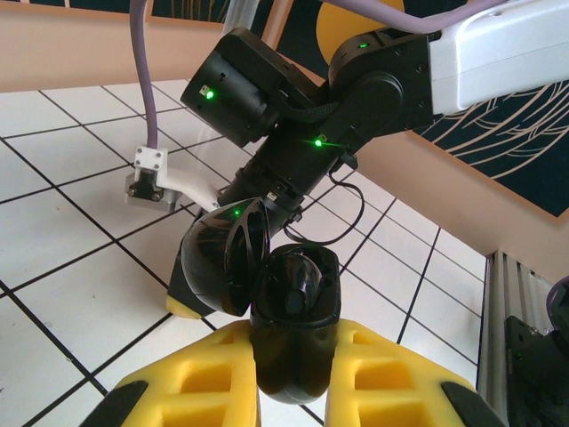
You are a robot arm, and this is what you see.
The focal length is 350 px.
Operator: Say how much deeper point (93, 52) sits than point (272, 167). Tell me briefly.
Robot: By about 28.8 cm.
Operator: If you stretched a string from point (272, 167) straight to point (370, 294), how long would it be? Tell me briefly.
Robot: About 25.8 cm, straight-line.
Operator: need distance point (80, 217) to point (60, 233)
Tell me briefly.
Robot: Around 3.0 cm, point to point.
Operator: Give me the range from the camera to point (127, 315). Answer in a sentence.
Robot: It's roughly 30.7 cm from the lens.
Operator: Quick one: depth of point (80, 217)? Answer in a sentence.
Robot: It's roughly 36.7 cm from the lens.
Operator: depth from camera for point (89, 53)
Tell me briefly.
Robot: 55.3 cm from the camera.
